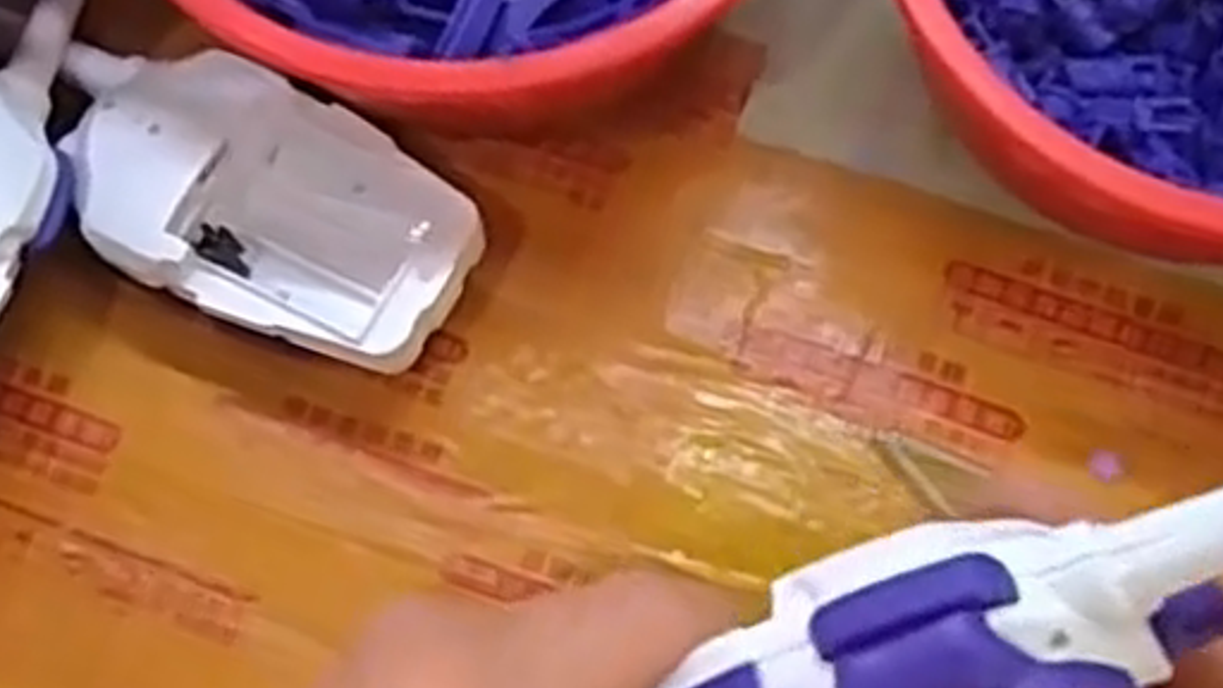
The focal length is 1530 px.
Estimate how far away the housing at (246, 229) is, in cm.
40.3
